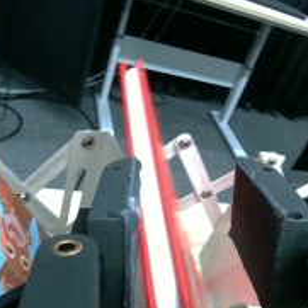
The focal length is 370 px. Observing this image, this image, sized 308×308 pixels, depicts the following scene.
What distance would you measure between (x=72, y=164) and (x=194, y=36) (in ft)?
6.814

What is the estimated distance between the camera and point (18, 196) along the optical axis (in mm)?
221

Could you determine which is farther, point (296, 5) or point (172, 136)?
point (296, 5)

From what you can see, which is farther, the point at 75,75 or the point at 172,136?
the point at 172,136

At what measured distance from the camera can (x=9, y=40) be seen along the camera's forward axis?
1.795 meters

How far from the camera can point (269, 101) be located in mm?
2575

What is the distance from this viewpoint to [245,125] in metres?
2.338

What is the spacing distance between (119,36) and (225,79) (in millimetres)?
674

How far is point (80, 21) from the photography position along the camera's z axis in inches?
60.55

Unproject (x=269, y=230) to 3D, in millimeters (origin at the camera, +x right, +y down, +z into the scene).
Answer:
(24, 16, 77)

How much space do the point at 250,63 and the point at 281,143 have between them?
0.532m

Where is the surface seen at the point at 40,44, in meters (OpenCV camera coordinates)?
(-0.522, -0.499, 1.705)

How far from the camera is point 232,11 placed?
1.550 meters

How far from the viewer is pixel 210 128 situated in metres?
2.157

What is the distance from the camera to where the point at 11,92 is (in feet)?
5.791

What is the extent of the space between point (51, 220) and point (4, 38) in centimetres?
176.6

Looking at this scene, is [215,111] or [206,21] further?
[215,111]
